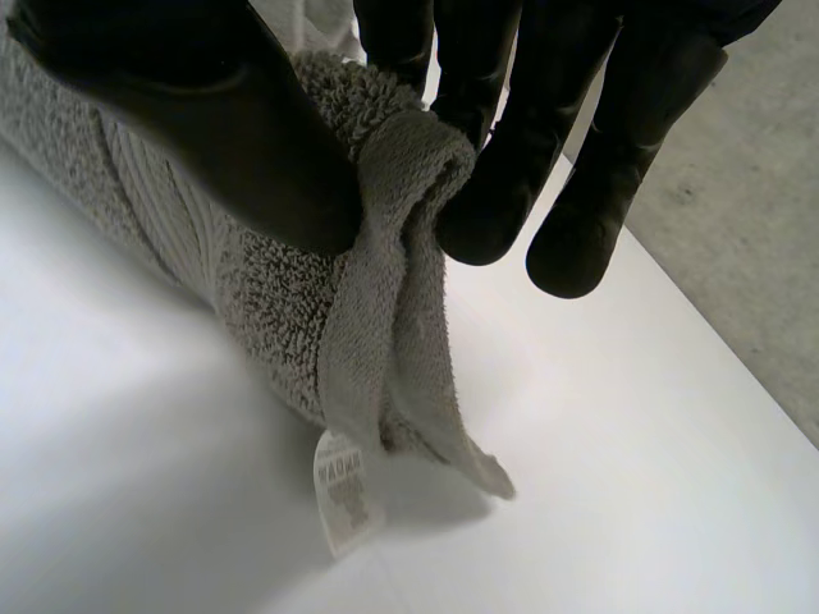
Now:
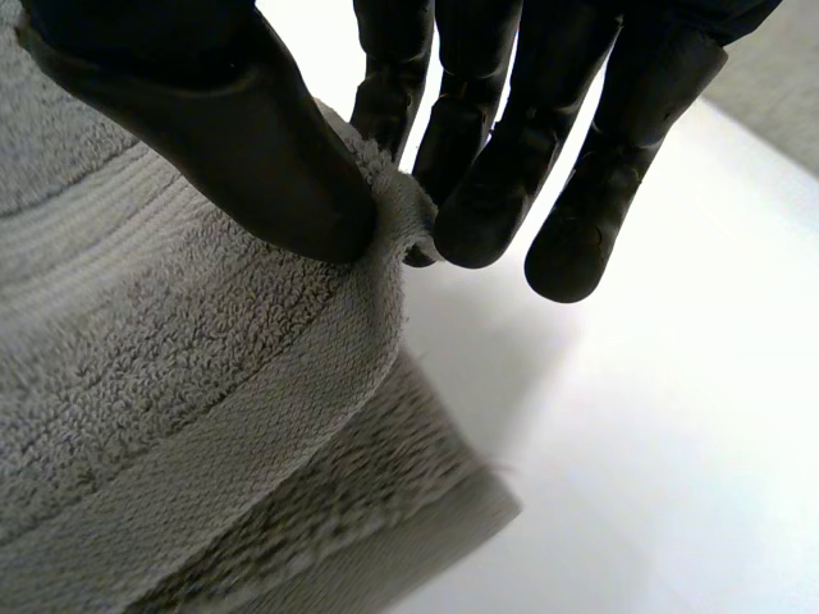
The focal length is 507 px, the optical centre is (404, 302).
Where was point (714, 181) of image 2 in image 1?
[636, 344]
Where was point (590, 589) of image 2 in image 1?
out of view
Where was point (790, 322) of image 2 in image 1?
[663, 499]
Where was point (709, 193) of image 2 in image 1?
[628, 358]
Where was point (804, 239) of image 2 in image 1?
[699, 414]
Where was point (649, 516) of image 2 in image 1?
out of view
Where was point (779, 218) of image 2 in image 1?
[684, 389]
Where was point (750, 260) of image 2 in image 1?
[645, 431]
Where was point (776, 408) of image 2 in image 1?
[628, 584]
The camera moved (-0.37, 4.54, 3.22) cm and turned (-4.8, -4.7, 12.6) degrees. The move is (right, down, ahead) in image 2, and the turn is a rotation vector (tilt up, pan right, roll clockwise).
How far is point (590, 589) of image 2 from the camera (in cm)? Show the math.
In image 1: out of view, so can't triangulate
Depth ≈ 14.4 cm
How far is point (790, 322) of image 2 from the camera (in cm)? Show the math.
In image 1: (663, 499)
Lens distortion: small
Without the rotation = (663, 499) rotated by (4.8, 4.7, -12.6) degrees = (744, 394)
Parallax in y = 394 - 322 = 72 px
Pixels from centre = 394 - 302 = 92 px
Depth = (focal length * move down - pixels from centre * move ahead) / parallax = (507 * 4.54 - 92 * 3.22) / 72 = (2301.78 - 296.24) / 72 = 2005.54 / 72 = 27.9 cm
